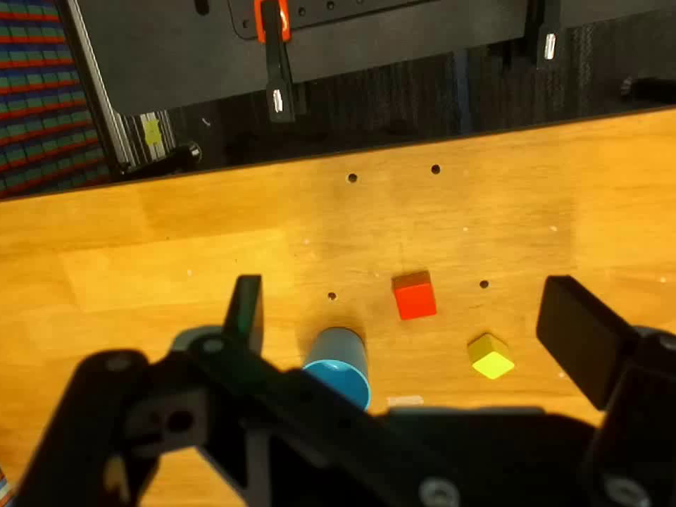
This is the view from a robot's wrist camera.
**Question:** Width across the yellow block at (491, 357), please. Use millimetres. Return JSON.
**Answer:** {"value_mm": 41}

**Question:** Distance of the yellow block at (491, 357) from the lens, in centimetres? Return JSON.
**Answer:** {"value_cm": 53.2}

